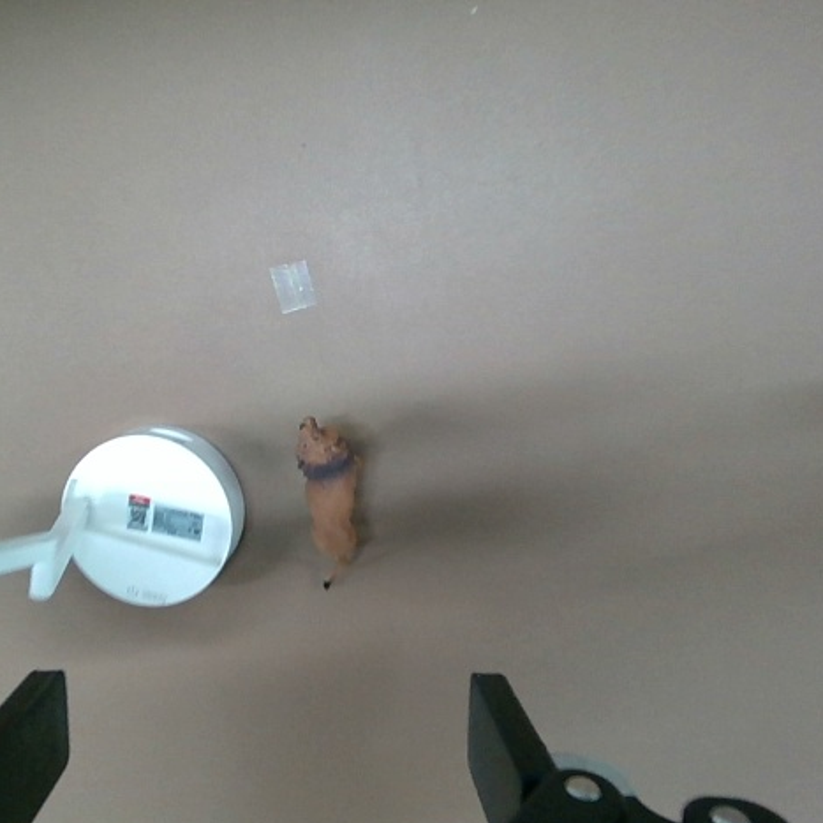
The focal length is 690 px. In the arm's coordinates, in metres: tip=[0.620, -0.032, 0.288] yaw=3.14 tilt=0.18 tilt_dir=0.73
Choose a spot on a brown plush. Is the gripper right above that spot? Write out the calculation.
Brown plush: at (326, 459)
Where the gripper would land: (351, 452)
Gap right in the image ≈ -0.013 m
Gap up in the image ≈ -0.001 m
Image right, in the arm's axes = (cos(yaw), sin(yaw)) = (cos(3.14), sin(3.14)) = (-1.000, 0.002)
Image up, in the arm's axes = (-sin(yaw), cos(yaw)) = (-0.002, -1.000)
Move = gap right * image right + gap up * image up = -0.013 * (-1.000, 0.002) + (-0.001) * (-0.002, -1.000) = (0.013, 0.001) m
Target = tip + move = (0.620, -0.032) + (0.013, 0.001) = (0.633, -0.031) m
Distance to move = sqrt(0.013^2 + 0.001^2) = 0.013 m
Lined up (within 0.02 m)? 0.013 < 0.02, so yes
